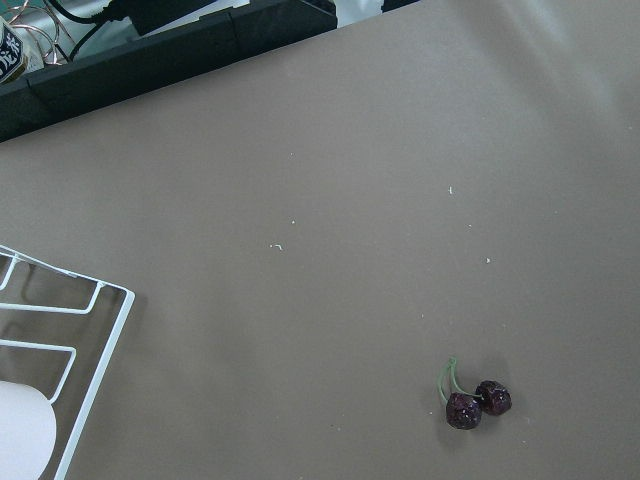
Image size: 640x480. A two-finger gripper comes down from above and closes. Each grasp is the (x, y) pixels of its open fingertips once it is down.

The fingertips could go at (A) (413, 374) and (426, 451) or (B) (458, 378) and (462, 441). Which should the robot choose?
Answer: B

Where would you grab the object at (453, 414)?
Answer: [[458, 362], [460, 459]]

